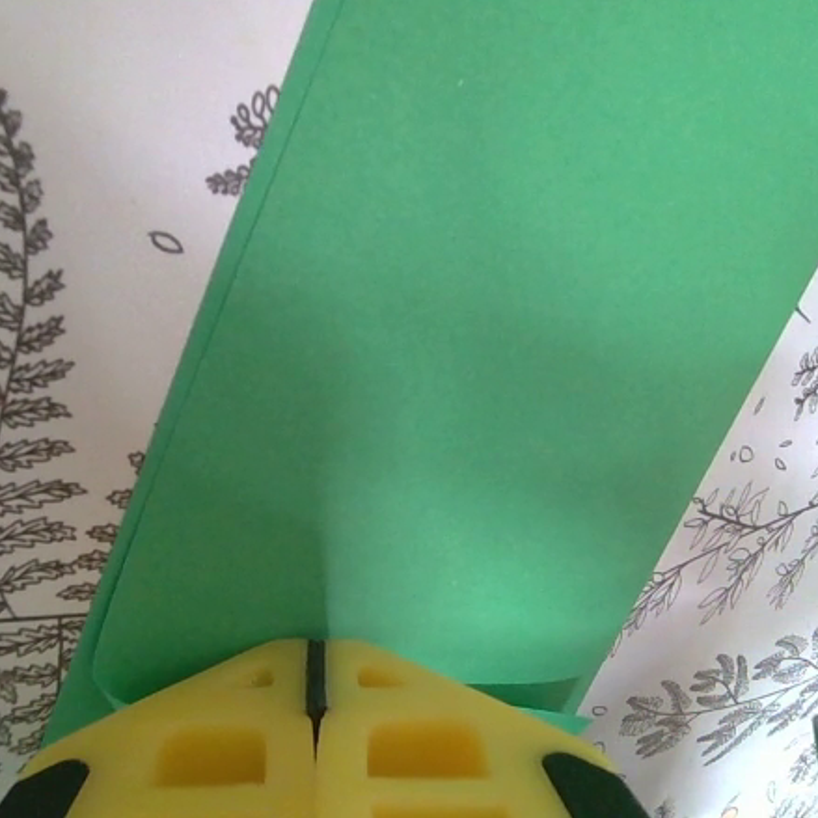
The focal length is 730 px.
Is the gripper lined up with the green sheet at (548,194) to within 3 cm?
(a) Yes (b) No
(b)

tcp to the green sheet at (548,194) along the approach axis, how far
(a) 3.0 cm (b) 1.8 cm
(b)

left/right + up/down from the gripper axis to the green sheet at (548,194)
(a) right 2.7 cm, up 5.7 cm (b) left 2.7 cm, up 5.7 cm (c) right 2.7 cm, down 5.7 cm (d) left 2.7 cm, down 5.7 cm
(a)

